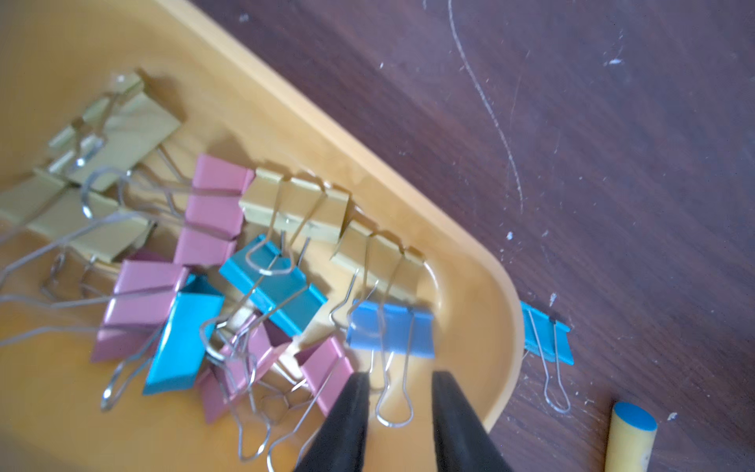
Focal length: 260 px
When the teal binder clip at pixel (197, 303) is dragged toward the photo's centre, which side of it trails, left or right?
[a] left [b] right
a
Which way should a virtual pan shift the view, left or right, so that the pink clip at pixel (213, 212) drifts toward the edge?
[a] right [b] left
a
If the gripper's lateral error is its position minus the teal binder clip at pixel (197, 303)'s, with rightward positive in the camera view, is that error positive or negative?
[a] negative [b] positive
b
